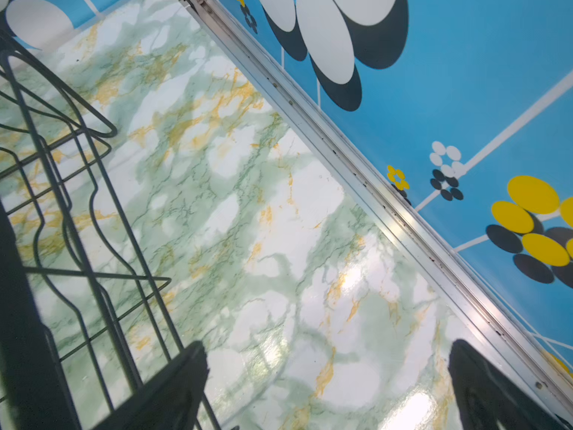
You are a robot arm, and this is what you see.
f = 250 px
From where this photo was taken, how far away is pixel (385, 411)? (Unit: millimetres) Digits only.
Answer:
194
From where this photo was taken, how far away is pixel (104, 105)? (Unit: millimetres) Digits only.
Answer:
296
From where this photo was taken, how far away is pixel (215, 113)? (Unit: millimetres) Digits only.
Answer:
277
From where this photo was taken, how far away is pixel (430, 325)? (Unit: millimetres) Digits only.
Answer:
203
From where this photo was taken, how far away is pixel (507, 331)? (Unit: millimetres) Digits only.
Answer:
197
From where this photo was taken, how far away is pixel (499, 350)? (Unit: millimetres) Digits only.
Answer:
194
